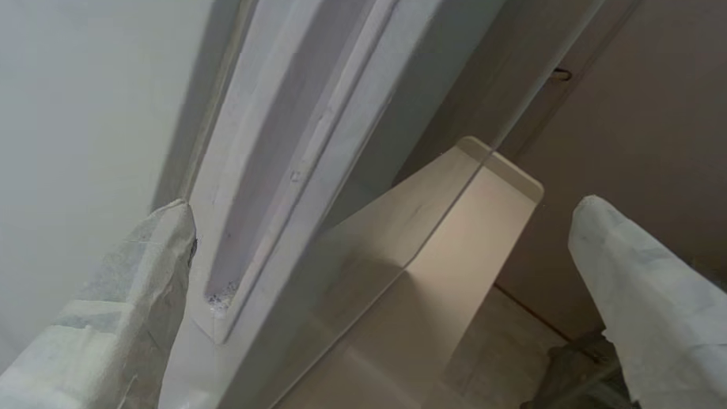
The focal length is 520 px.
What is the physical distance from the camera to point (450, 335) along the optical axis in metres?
0.520

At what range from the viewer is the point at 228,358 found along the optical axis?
0.174 meters

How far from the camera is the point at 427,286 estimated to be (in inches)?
22.18

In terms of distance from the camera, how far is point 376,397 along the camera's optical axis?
0.409 m

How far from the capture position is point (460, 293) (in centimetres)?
58.6

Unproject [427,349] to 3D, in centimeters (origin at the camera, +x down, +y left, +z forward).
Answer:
(13.8, -6.0, 48.4)

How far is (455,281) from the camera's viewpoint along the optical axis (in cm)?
59.8

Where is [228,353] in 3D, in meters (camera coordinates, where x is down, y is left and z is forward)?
(0.051, 0.047, 0.172)

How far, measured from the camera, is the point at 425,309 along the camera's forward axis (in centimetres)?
53.1

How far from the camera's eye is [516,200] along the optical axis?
881 millimetres

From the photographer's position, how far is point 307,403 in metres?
0.374
